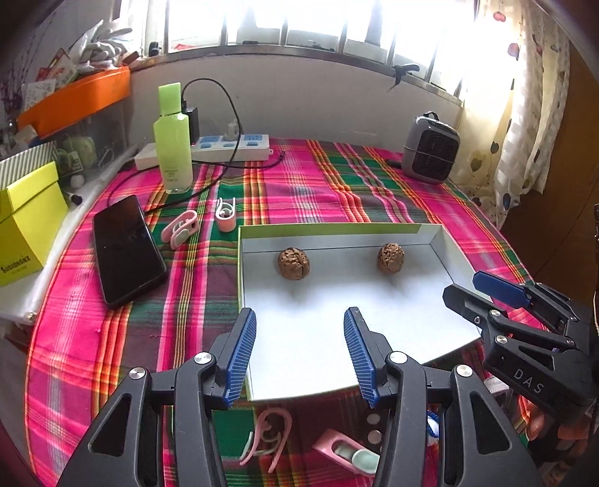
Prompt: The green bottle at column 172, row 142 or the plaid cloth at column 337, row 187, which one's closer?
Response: green bottle

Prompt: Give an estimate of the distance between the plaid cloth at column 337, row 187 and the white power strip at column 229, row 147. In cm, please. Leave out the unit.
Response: 19.3

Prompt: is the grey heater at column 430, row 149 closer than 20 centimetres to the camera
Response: no

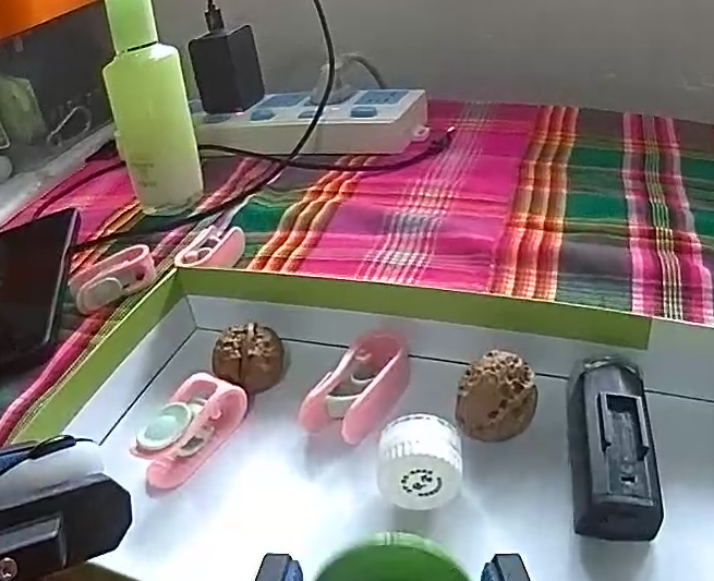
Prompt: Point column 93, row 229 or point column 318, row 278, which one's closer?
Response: point column 318, row 278

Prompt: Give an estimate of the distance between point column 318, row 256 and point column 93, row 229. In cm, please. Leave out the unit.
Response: 18.4

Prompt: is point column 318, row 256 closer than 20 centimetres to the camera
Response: no

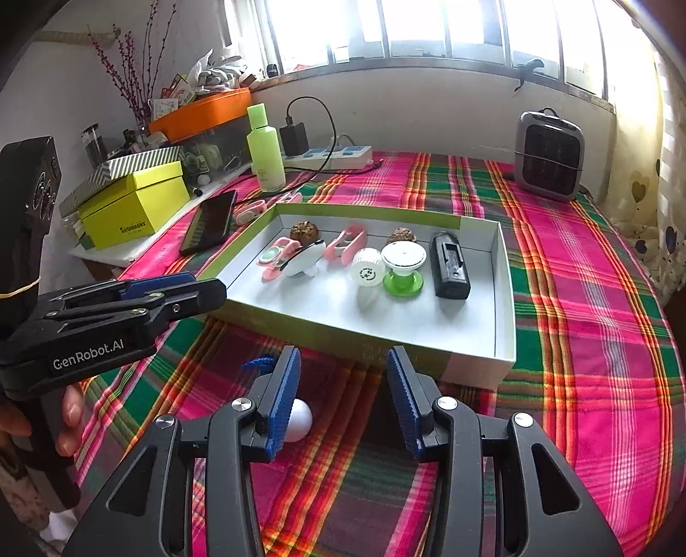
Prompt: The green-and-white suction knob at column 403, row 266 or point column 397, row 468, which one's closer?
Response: point column 397, row 468

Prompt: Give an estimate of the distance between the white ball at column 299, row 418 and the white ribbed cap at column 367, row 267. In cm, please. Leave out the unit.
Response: 12.2

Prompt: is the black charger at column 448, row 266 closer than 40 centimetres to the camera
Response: yes

